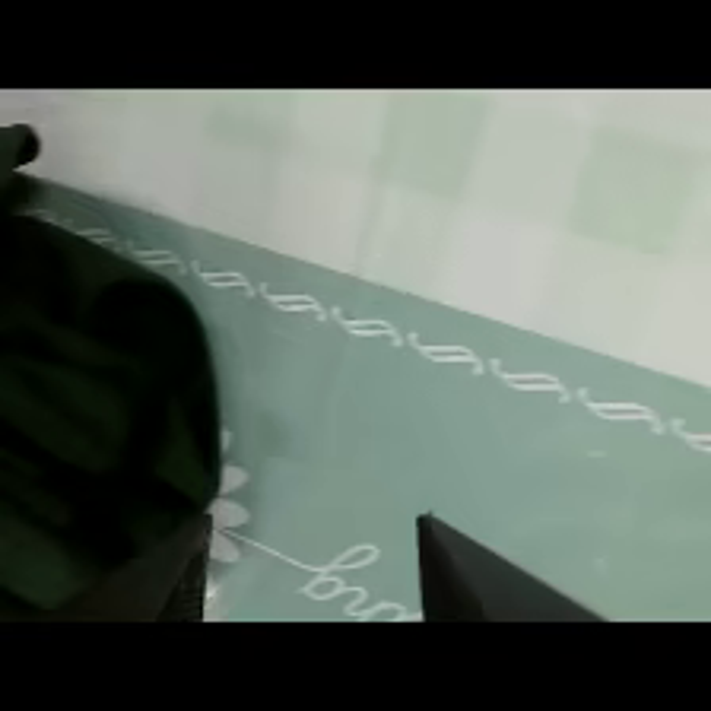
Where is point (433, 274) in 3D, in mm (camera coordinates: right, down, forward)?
(50, -49, 293)

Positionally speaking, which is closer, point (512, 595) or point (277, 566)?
point (512, 595)

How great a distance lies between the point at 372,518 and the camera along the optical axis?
0.324m

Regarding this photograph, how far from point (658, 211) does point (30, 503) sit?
0.307m

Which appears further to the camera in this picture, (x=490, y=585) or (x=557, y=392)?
(x=557, y=392)

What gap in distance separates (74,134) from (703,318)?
0.903 ft

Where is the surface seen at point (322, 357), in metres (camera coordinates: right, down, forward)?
(0.006, -0.017, 0.318)

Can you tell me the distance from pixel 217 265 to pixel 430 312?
97 millimetres

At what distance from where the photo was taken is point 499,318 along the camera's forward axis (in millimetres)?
288

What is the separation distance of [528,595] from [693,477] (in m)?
0.167

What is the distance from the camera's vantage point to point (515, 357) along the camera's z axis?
28.9cm

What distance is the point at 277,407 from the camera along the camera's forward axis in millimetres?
330

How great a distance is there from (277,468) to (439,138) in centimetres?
15.8

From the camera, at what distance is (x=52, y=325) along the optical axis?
0.341 meters

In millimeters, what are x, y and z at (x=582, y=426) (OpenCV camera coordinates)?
(107, 13, 286)

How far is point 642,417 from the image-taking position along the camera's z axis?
10.91 inches

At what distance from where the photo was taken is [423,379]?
11.97 inches

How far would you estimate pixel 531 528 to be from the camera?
0.300 m

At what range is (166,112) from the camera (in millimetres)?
316

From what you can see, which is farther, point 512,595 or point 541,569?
point 541,569

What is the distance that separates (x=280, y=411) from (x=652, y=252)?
163 millimetres
